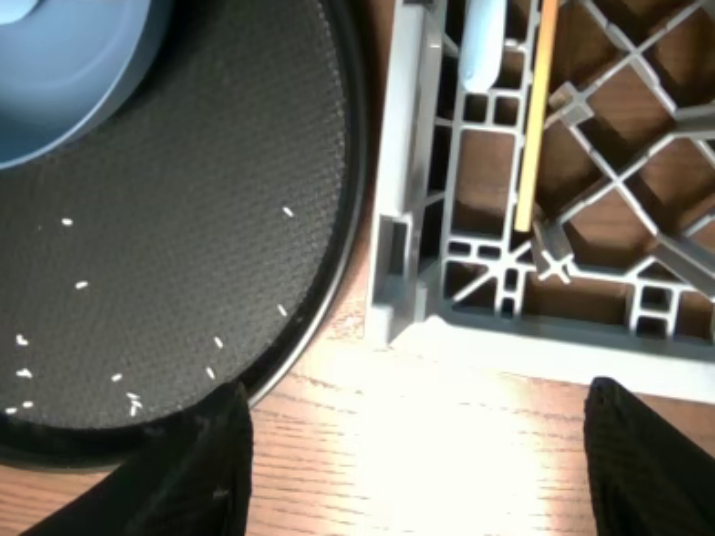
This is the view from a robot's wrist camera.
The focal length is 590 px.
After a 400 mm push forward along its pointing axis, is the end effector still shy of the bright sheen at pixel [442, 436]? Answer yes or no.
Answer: no
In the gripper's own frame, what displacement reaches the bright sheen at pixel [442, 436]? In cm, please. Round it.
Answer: 1 to the right, then 16 down, then 15 forward
